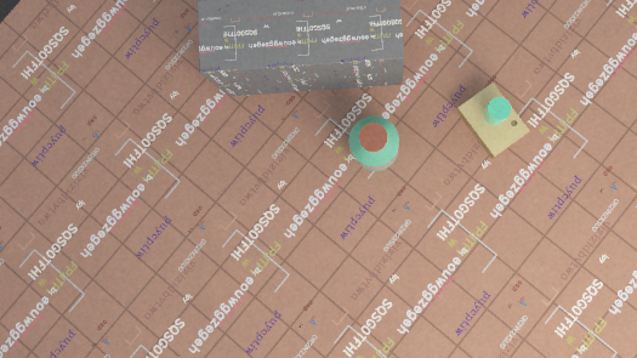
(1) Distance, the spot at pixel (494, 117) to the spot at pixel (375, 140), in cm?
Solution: 14.4 centimetres
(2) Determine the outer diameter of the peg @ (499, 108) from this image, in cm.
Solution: 2.6 centimetres
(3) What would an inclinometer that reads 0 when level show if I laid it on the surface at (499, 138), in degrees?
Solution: 0°
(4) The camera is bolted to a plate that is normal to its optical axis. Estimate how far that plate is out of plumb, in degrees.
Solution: 84°
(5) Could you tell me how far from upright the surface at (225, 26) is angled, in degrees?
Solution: 90°
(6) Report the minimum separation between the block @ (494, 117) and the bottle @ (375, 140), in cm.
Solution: 7.9 centimetres
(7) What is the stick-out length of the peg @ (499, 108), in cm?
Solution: 4.3 centimetres
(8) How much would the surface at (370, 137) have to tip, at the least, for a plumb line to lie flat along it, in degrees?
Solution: 90°
